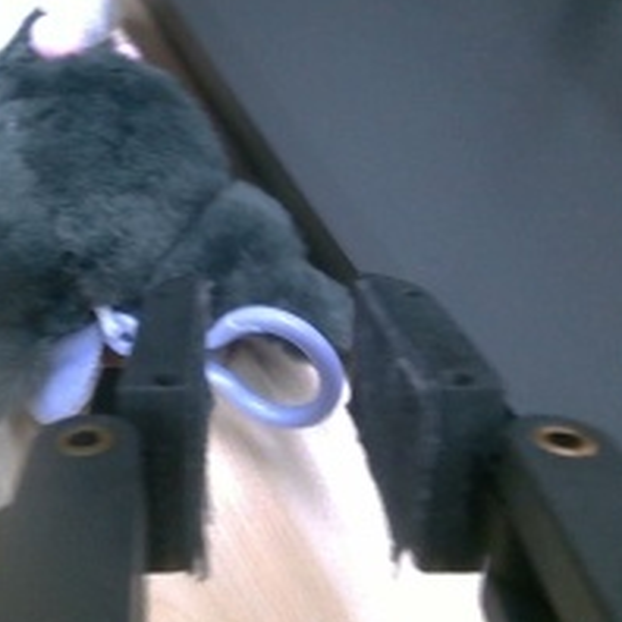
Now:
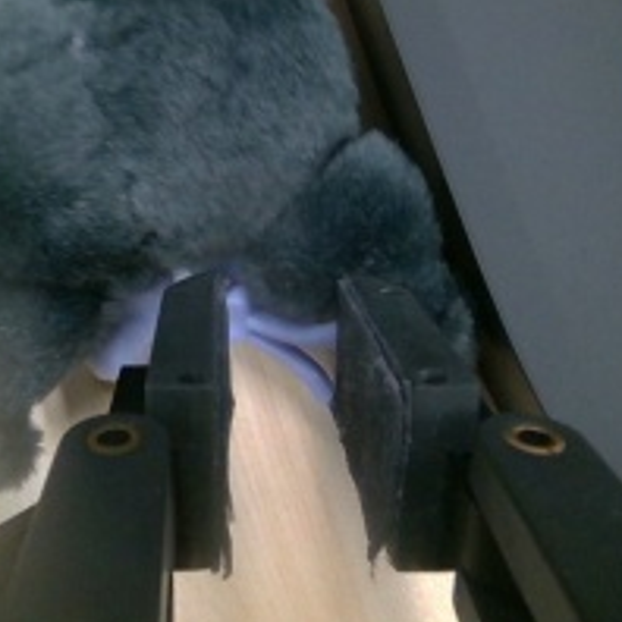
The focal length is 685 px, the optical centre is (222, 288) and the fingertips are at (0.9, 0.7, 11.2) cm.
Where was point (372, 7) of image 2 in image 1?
[237, 106]
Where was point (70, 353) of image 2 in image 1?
[11, 378]
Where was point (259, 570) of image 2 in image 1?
[234, 575]
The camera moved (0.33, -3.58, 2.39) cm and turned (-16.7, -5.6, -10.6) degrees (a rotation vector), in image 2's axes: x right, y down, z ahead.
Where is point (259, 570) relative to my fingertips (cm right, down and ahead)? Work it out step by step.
Match in image 1: (234, 575)
Lens distortion: small
Without the rotation = (234, 575) rotated by (16.7, 5.6, 10.6) degrees = (266, 365)
Disparity in y = 365 - 570 = -205 px
Pixels from centre = 365 - 288 = 77 px
Depth = (focal length * move down - pixels from centre * move ahead) / disparity = (685 * (-3.58) - 77 * 2.39) / (-205) = (-2452.3 - 184.03) / (-205) = -2636.33 / (-205) = 12.9 cm
Right of the camera = (x - centre x) * depth / focal length = (259 - 222) * 12.9 / 685 = 0.7 cm
Down from the camera = (y - centre y) * depth / focal length = (570 - 288) * 12.9 / 685 = 5.3 cm
Offset = (right, down, depth) - fingertips = (0.7, 5.3, 12.9) - (0.9, 0.7, 11.2) = (-0.2, 4.6, 1.7) cm
Between the fingers? no
